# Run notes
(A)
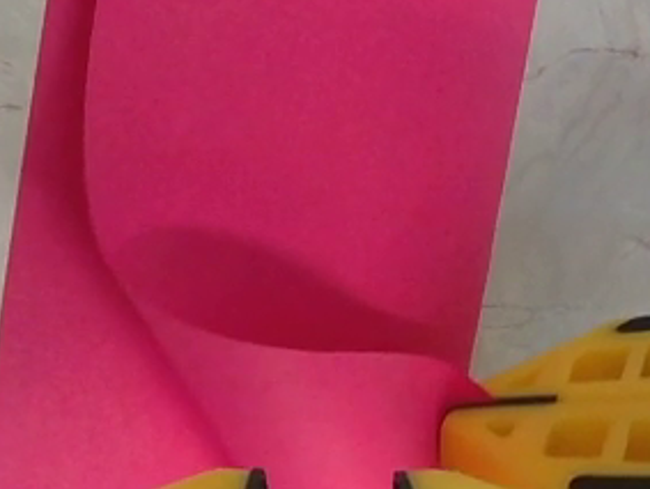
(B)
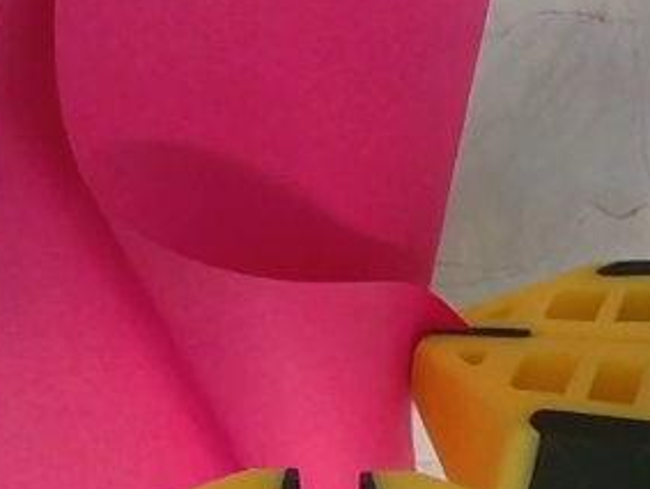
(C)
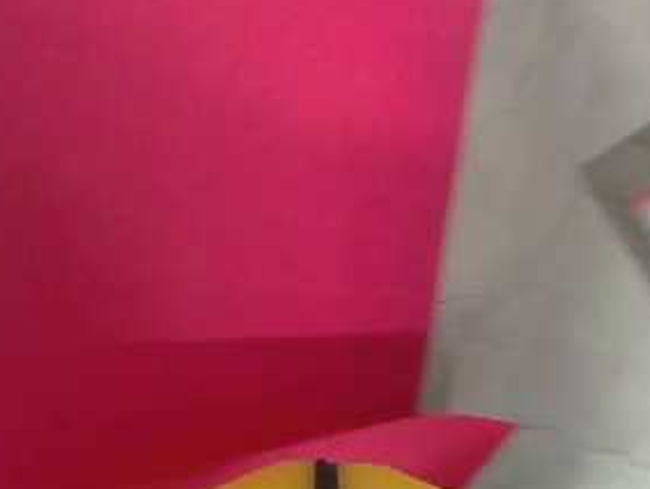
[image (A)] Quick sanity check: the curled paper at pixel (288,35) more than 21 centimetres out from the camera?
nope
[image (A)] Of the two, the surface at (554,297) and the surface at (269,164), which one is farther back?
the surface at (554,297)
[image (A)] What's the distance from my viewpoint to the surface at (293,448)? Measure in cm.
15.4 centimetres
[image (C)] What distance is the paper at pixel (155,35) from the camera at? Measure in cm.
10.5 centimetres
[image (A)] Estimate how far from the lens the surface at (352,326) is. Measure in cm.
16.8 centimetres
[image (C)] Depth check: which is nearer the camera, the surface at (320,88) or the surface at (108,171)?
the surface at (108,171)
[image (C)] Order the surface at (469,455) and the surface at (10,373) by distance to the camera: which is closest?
the surface at (10,373)
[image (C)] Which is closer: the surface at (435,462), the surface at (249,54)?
the surface at (249,54)
